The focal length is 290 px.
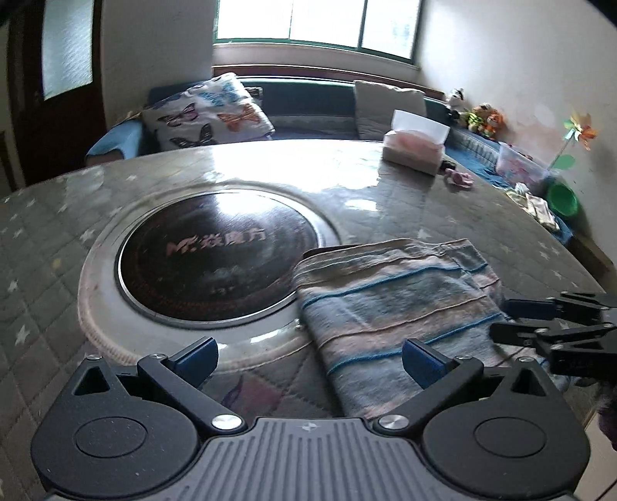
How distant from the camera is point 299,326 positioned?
9.09 inches

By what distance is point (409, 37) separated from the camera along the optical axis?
2.19 m

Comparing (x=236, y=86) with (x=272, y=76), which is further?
(x=272, y=76)

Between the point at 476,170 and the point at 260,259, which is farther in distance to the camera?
the point at 476,170

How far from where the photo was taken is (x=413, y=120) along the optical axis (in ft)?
1.70

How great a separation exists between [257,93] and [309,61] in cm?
102.1

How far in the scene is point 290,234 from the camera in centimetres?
32.8

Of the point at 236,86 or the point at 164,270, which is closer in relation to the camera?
the point at 164,270

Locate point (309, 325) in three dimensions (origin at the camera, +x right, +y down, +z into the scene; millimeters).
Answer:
(-1, 43, 222)

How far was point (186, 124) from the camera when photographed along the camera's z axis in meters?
1.24

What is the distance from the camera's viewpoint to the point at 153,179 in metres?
0.41

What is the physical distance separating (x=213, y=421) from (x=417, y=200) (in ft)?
1.46

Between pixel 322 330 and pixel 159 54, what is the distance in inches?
80.79

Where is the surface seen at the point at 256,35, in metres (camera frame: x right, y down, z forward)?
(-0.493, -2.128, 1.903)

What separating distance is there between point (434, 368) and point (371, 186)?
0.39 m

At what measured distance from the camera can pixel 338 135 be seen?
5.962ft

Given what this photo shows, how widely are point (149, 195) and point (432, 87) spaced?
2.99m

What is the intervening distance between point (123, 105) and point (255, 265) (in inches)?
77.58

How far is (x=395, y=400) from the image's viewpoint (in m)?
0.17

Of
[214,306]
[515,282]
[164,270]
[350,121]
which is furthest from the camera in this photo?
[350,121]

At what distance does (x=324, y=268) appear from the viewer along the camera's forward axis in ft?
0.84

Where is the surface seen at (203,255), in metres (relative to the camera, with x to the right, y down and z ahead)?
(-0.115, -0.017, 0.290)

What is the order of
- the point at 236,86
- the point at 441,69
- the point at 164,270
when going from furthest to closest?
the point at 441,69 > the point at 236,86 > the point at 164,270
